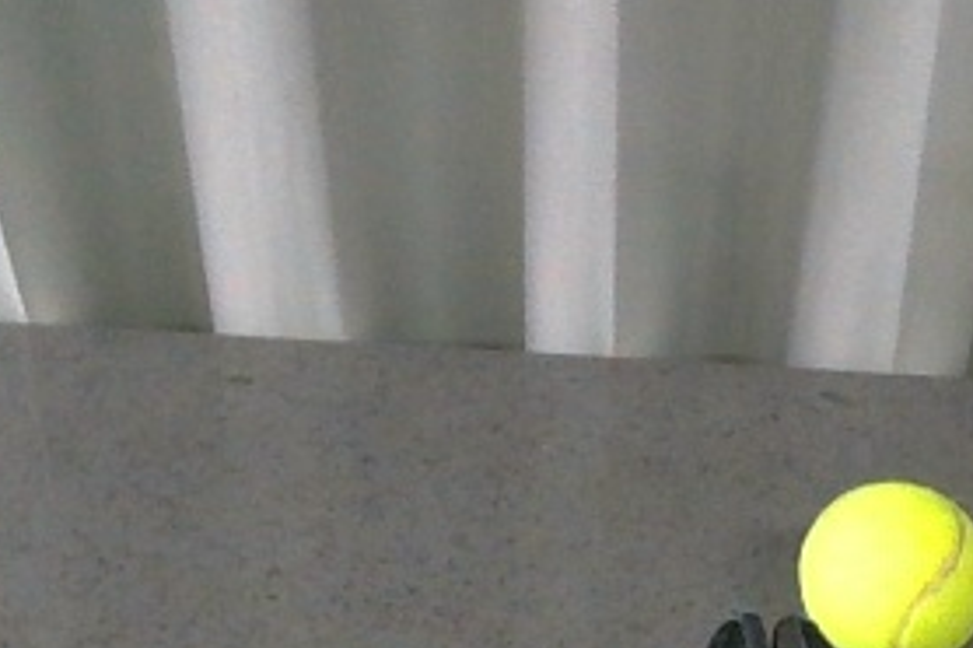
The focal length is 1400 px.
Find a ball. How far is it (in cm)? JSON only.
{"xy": [894, 569], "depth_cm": 46.8}
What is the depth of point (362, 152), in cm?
64.4
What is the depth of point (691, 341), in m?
0.689
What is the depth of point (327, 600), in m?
0.521
